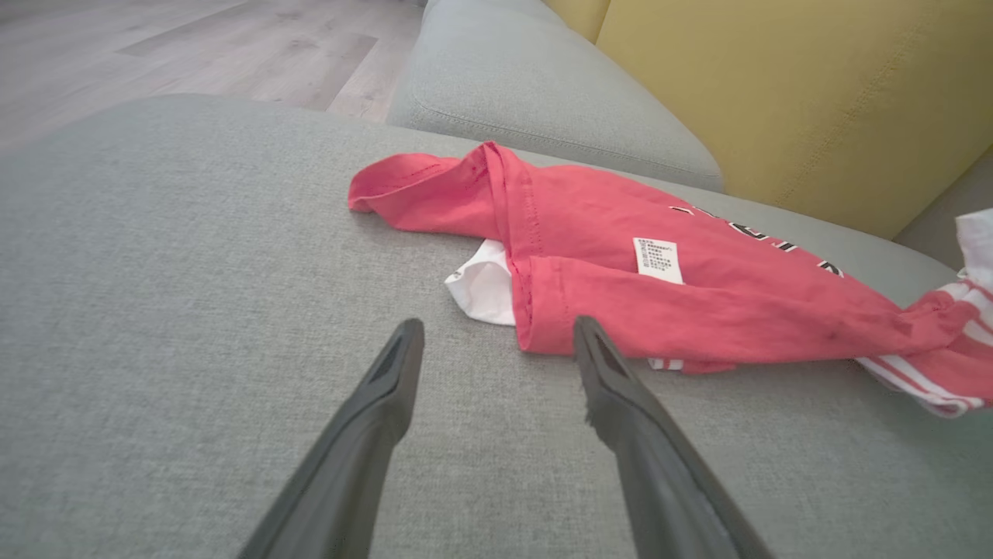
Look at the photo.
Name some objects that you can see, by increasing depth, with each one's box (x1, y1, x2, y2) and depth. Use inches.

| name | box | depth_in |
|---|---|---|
| gray sofa | [0, 95, 993, 559] | 6.5 |
| red shirt | [349, 143, 993, 408] | 8.4 |
| yellow cushion | [597, 0, 993, 238] | 19.8 |
| gray sofa | [387, 0, 721, 192] | 24.1 |

